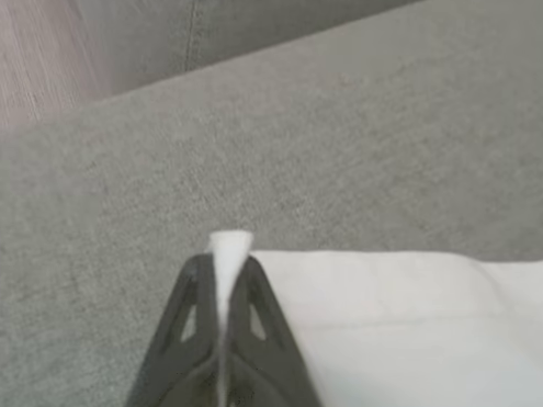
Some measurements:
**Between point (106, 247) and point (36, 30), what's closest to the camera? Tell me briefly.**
Point (106, 247) is closer to the camera.

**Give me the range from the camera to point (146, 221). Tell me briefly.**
I'd estimate 13.8 cm.

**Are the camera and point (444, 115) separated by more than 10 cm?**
yep

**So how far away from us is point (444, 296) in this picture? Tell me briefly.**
I'd say 12.7 cm.

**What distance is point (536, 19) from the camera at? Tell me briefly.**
I'd estimate 19.8 cm.

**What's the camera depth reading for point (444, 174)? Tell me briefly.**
It's about 15.0 cm away.

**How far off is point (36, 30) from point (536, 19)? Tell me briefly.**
62.3 cm or so.

